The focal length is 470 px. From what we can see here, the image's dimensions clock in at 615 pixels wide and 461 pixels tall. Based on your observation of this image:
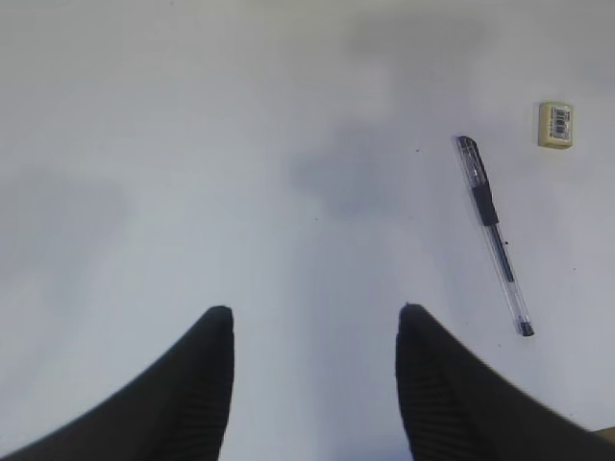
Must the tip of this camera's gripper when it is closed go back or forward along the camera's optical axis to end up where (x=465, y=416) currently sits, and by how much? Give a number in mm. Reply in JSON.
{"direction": "back", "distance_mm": 46}

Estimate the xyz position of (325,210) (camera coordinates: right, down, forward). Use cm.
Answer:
(1.3, -0.3, 33.5)

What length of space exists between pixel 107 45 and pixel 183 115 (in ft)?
0.228

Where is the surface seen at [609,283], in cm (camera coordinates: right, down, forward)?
(22.9, 5.3, 36.2)

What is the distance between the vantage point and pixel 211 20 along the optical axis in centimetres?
33.9

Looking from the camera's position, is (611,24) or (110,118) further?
(611,24)

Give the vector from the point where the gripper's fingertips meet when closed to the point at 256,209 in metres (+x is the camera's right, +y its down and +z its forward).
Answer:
(-0.038, -0.035, 0.207)

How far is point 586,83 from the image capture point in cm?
37.9

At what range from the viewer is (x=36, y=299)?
0.985ft

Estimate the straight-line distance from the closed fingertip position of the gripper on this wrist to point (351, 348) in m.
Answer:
0.216

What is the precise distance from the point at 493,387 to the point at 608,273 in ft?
1.129

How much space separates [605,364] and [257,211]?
0.282 m

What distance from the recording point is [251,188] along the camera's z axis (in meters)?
0.329

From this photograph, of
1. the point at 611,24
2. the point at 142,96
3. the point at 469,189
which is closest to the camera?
the point at 142,96

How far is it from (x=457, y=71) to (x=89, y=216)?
0.285 metres

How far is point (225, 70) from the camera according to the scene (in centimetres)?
33.6

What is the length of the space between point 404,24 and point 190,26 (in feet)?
0.519

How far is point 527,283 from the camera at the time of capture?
0.352 m

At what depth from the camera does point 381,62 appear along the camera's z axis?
0.355 meters

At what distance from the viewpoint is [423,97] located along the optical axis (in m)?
0.356

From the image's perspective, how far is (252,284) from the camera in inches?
12.65

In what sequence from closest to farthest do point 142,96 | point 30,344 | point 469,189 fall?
1. point 30,344
2. point 142,96
3. point 469,189

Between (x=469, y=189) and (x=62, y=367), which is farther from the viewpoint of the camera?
(x=469, y=189)

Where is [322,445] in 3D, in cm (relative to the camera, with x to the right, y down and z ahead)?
(1.0, 15.3, 31.6)

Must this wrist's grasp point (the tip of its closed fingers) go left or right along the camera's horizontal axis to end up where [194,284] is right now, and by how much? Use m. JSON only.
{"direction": "left", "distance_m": 0.077}

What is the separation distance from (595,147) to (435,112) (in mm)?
132

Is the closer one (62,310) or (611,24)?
(62,310)
